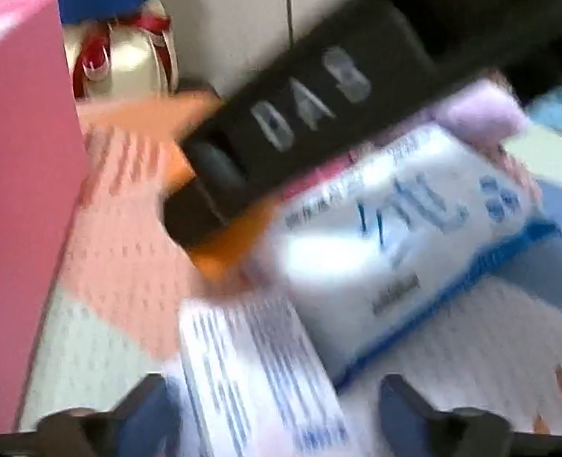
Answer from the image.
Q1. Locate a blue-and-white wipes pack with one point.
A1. (412, 244)

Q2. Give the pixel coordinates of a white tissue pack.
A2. (270, 415)

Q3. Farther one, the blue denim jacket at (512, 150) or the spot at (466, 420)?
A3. Not in this picture.

